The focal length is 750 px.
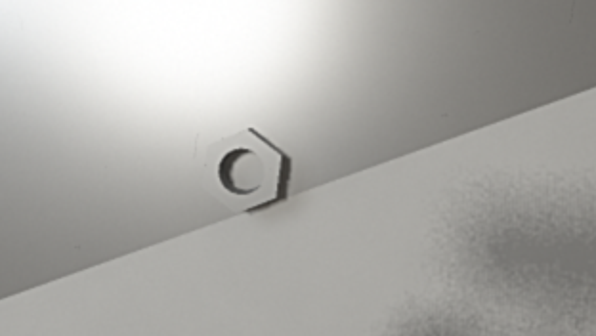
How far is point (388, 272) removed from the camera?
1.129 ft

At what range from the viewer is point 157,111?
1.120ft

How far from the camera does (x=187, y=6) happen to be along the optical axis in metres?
0.336

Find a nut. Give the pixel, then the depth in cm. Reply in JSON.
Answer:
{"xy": [222, 182], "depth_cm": 32.9}

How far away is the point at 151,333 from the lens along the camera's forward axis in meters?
0.353

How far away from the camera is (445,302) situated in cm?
34.4

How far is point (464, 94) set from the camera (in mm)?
334
